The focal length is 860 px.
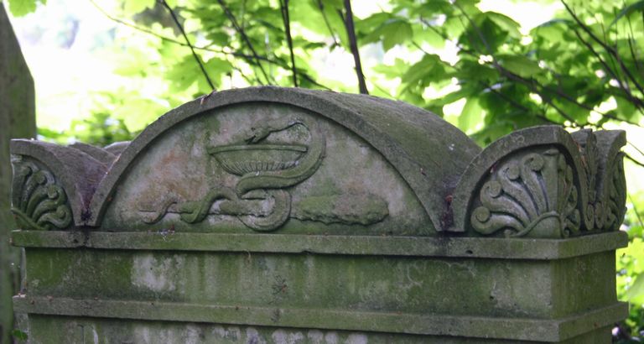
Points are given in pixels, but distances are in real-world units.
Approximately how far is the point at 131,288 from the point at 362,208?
3.60 ft

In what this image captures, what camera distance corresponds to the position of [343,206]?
3.31 m

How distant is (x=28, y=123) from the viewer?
504 centimetres

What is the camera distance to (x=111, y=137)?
8570 millimetres

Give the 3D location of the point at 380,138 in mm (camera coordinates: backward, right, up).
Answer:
(-3223, 218, 127)

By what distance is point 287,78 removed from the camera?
5770 mm

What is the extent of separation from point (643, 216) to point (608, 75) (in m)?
2.04

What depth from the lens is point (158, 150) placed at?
12.0 ft

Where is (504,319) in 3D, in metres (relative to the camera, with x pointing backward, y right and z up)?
(-2.99, 0.63, -0.51)

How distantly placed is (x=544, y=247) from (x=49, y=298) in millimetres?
2155

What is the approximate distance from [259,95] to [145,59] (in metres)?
3.38

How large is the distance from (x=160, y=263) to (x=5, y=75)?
200 centimetres

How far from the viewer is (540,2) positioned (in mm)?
6199

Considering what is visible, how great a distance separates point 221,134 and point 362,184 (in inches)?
25.7

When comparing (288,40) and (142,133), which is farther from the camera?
(288,40)

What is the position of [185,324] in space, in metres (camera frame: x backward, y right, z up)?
(-3.56, -0.56, -0.63)

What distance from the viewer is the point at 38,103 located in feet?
31.0

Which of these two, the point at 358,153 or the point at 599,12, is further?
the point at 599,12

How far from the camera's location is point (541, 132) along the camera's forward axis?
294 centimetres

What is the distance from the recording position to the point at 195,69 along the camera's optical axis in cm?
519
